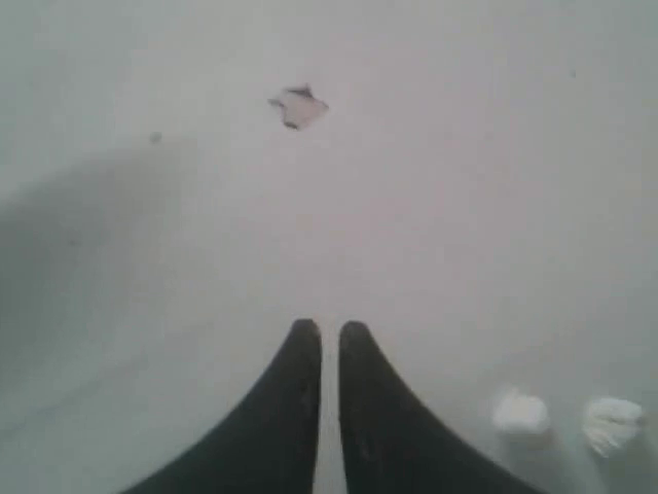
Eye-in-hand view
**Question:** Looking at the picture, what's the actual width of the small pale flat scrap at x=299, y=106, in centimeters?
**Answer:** About 1.9 cm.

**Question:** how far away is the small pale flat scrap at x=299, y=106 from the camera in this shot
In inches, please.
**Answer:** About 9.4 in.

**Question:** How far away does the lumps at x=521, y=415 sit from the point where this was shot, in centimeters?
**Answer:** About 20.6 cm.

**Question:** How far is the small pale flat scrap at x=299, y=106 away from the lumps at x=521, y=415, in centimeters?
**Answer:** About 16.4 cm.

